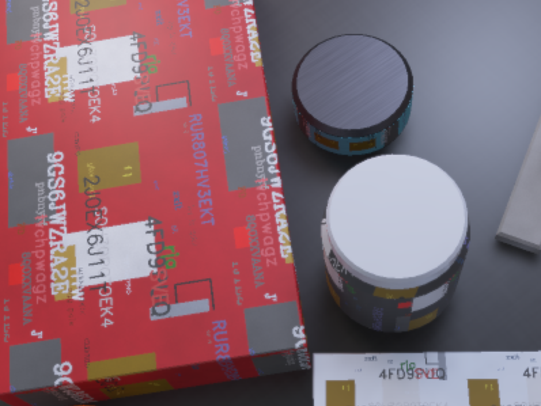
The segment joining the jar at pixel <394, 242> and the box at pixel <473, 394> has a length of one hundred one millimetres.
In this image, the depth of the box at pixel <473, 394> is roughly four hundred ninety-five millimetres.
The distance of the surface at <407, 265> from the can at pixel <352, 94> is about one hundred sixty-three millimetres.
The scene depth at the jar at pixel <394, 242> is four hundred eighty-three millimetres.
Relative to the camera, the surface at <363, 120> sits at a depth of five hundred eighty-six millimetres.
The scene depth at the can at pixel <352, 94> is five hundred ninety-five millimetres.
